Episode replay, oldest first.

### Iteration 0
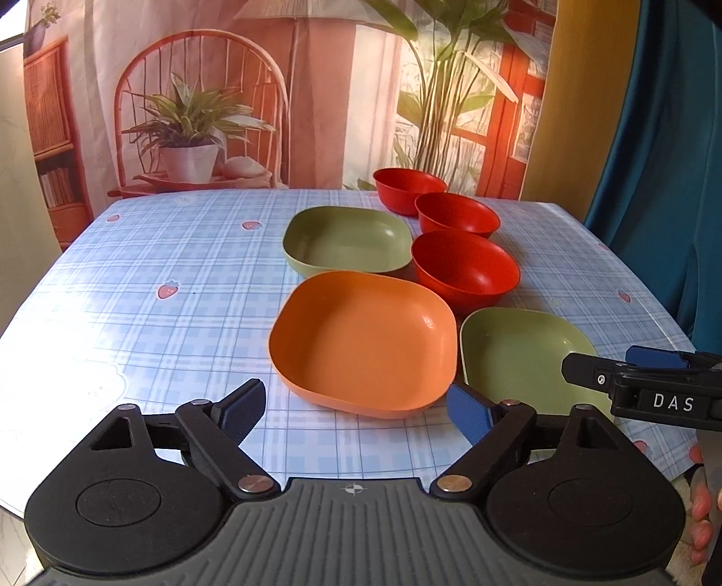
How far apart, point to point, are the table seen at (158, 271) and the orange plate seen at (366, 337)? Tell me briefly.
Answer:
About 25.2 cm.
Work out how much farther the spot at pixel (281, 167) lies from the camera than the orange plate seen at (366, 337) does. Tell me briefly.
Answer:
33.4 cm, approximately.
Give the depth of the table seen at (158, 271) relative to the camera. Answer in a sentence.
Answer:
Its depth is about 34.4 cm.
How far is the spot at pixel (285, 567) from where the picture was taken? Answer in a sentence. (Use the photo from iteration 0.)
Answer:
It's roughly 3.9 cm from the lens.

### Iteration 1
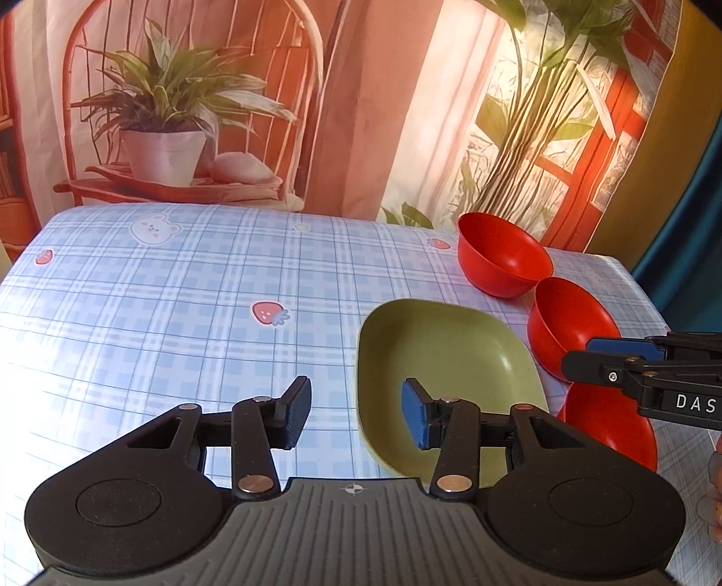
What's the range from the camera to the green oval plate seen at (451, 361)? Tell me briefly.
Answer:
Looks like 23.8 cm.

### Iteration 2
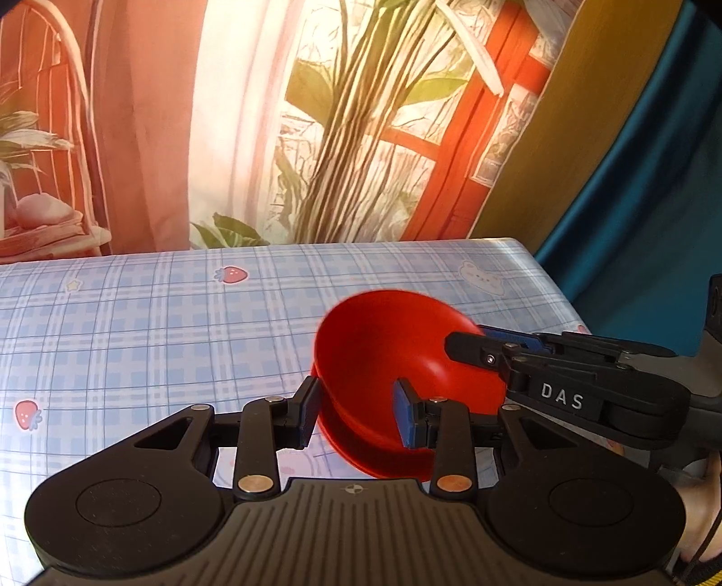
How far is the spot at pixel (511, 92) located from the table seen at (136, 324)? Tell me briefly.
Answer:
Around 44.6 cm.
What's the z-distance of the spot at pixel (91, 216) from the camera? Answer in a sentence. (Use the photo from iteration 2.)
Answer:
I'd estimate 30.0 cm.
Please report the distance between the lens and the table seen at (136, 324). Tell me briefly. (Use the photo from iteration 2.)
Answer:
About 22.4 cm.
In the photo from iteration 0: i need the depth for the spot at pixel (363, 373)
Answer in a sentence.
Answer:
It's roughly 26.1 cm from the lens.
